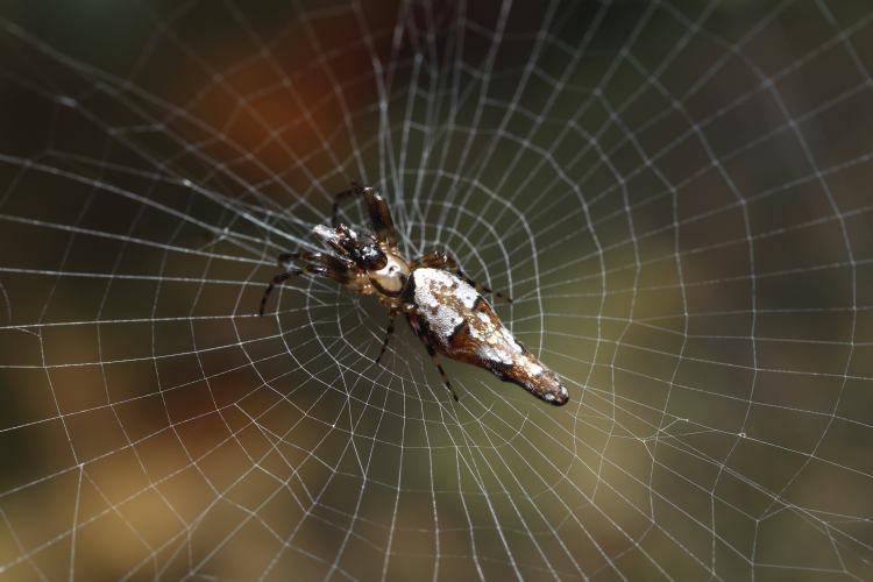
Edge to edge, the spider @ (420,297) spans 5 millimeters.
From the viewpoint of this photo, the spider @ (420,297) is 35 millimeters away.
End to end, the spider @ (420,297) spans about 13 millimeters.
